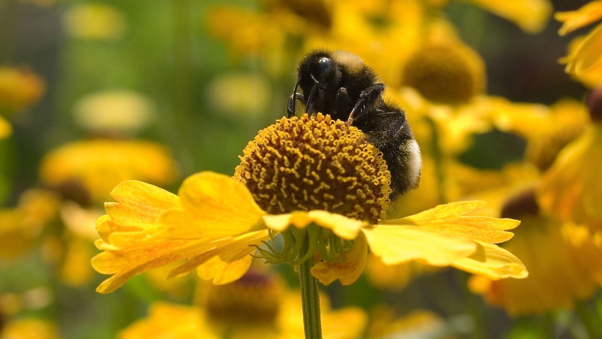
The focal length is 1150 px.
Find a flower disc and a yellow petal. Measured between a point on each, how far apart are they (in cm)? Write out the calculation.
Flower disc: pixel (316, 169), depth ~ 12.2 cm
Yellow petal: pixel (460, 223), depth ~ 11.4 cm
Gap in the image plane ~ 1.5 cm
Depth gap = 12.2 - 11.4 = 0.8 cm
Straight-line distance = sqrt(gap in the image plane**2 + depth gap**2) = sqrt(1.5**2 + 0.8**2) = 1.7 cm
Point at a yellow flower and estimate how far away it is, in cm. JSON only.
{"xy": [300, 207], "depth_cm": 11.9}
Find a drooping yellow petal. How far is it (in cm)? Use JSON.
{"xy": [179, 230], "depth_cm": 10.3}
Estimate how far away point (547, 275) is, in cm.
15.8
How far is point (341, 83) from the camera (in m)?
0.135
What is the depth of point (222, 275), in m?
0.120
